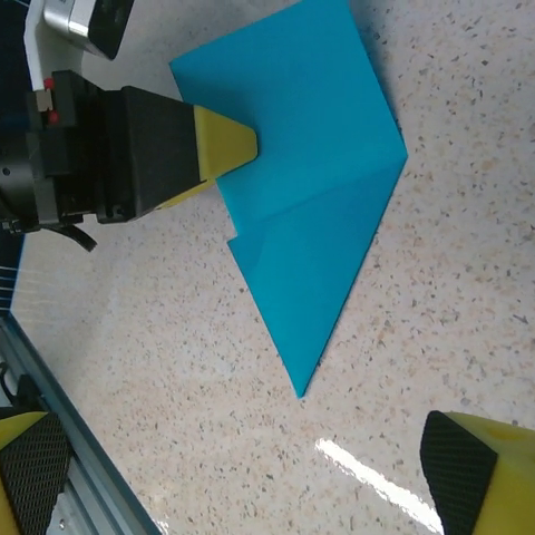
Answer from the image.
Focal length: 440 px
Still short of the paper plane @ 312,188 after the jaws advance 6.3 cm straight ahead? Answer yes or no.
Yes.
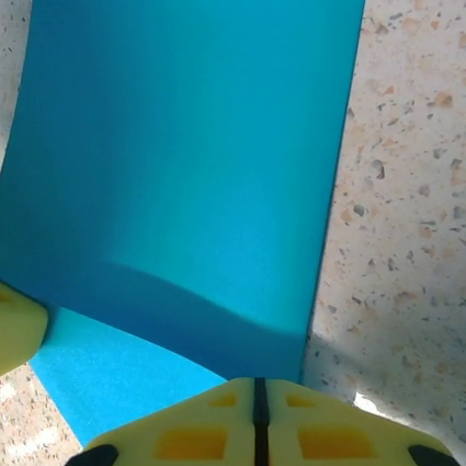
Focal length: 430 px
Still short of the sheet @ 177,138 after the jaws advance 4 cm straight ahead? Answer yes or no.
Yes.
